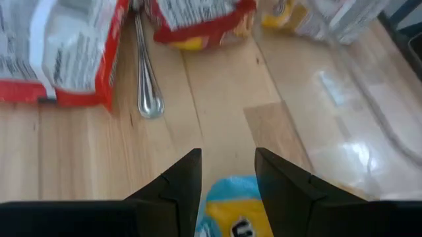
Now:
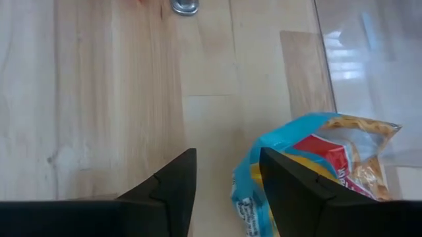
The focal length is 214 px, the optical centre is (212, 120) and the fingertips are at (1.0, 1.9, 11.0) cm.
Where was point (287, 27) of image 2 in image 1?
[249, 104]
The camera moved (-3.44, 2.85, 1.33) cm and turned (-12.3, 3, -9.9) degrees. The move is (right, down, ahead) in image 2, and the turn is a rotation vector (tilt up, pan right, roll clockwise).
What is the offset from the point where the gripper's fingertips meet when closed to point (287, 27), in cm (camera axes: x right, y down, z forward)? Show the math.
In image 1: (249, 104)
Lens distortion: small
Corrected for the turn = (249, 104) rotated by (12.3, -3, 9.9) degrees = (245, 63)
Shift in x = 245 - 287 = -42 px
Pixels from centre = 245 - 212 = 33 px
Depth = (focal length * move right - pixels from centre * move ahead) / shift = (214 * (-3.44) - 33 * 1.33) / (-42) = (-736.16 - 43.89) / (-42) = -780.05 / (-42) = 18.6 cm
Right of the camera = (x - centre x) * depth / focal length = (287 - 212) * 18.6 / 214 = 6.5 cm
Down from the camera = (y - centre y) * depth / focal length = (27 - 120) * 18.6 / 214 = -8.1 cm
Offset = (right, down, depth) - fingertips = (6.5, -8.1, 18.6) - (1.0, 1.9, 11.0) = (5.5, -10.0, 7.6) cm
Would the fingertips close on that exact spot? no
